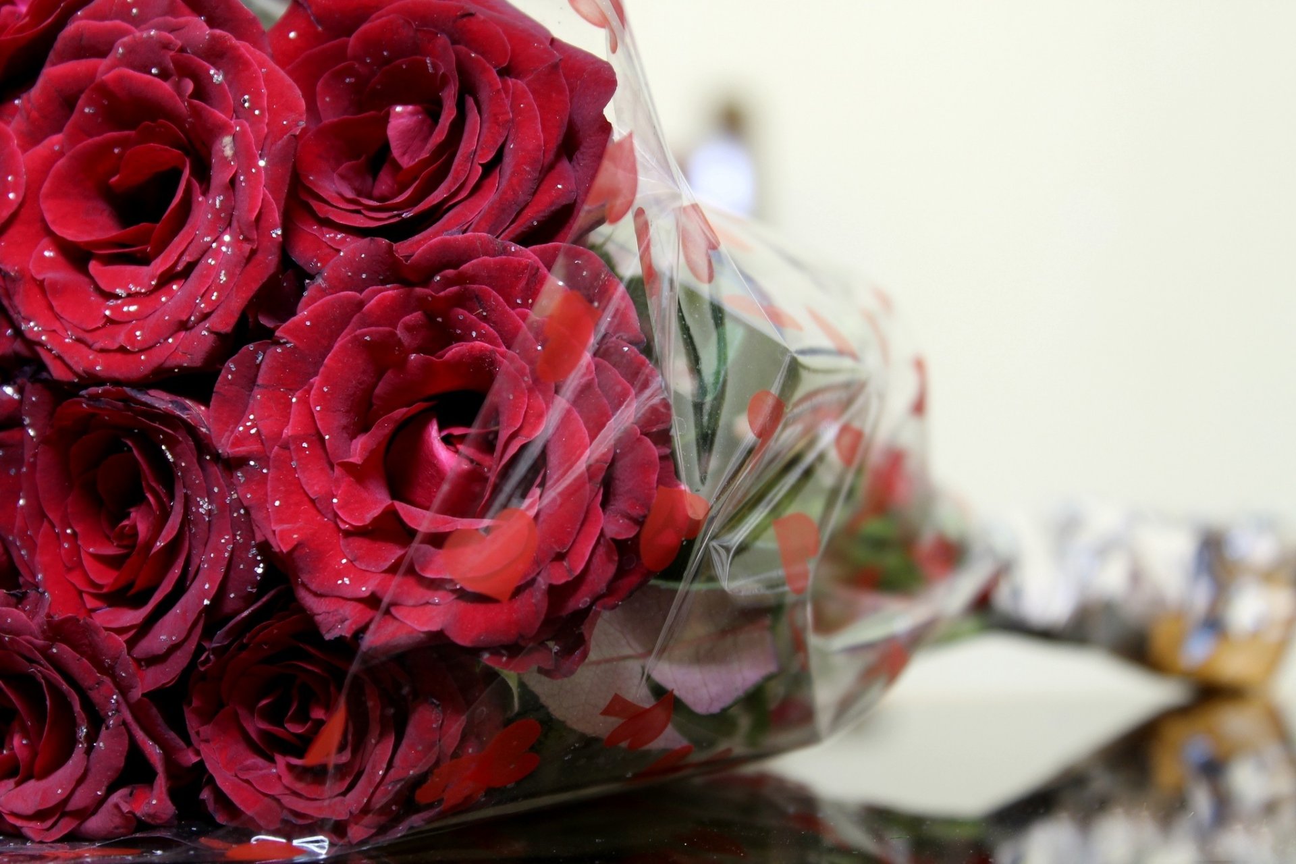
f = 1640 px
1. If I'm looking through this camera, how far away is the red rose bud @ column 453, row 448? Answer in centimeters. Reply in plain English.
The camera is separated from the red rose bud @ column 453, row 448 by 26.2 centimeters.
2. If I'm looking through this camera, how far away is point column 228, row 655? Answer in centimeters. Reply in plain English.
The camera is separated from point column 228, row 655 by 26.6 centimeters.
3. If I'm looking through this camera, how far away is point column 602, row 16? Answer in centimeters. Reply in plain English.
The camera is separated from point column 602, row 16 by 28.6 centimeters.
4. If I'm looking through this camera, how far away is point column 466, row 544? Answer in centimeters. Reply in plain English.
The camera is separated from point column 466, row 544 by 25.3 centimeters.
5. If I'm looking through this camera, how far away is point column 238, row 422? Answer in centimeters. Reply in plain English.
The camera is separated from point column 238, row 422 by 25.9 centimeters.
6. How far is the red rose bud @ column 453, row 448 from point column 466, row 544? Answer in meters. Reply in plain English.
Straight-line distance, the red rose bud @ column 453, row 448 to point column 466, row 544: 0.018 meters.
